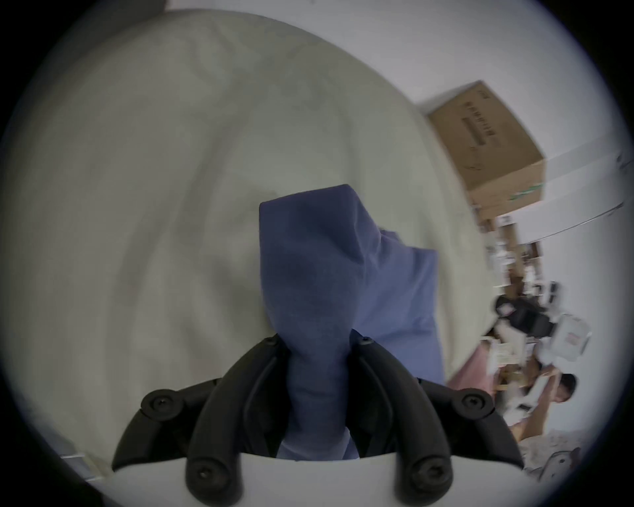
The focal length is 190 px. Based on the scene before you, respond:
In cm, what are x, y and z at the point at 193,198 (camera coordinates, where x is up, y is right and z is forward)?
(4.3, -9.6, 12.3)

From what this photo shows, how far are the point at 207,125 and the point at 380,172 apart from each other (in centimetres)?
23.8

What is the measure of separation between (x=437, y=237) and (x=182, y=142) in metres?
0.399

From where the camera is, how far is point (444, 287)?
28.2 cm

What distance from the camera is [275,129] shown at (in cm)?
17.8

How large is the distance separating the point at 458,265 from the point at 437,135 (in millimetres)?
803

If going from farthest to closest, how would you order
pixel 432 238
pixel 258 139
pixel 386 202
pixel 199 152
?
pixel 432 238 > pixel 386 202 > pixel 258 139 > pixel 199 152

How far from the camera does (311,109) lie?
22.1cm

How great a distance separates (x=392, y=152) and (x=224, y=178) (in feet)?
1.004

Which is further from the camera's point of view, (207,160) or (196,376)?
(207,160)

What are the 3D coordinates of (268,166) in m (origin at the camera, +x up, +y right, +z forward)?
(0.084, -0.046, 0.163)

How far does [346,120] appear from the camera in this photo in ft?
0.845

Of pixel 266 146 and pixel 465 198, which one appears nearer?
pixel 266 146

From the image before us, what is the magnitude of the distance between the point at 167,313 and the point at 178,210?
7.5cm

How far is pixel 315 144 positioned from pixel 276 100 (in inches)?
3.55

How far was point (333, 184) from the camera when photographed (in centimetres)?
19.8

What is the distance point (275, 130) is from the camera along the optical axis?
178mm

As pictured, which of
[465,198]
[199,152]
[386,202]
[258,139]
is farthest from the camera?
[465,198]

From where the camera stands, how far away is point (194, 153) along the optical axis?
0.128m

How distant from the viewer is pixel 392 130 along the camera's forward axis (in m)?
0.349

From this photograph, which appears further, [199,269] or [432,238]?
[432,238]

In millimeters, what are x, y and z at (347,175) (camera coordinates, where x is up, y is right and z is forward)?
(96, 37, 215)

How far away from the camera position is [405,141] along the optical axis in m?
0.370
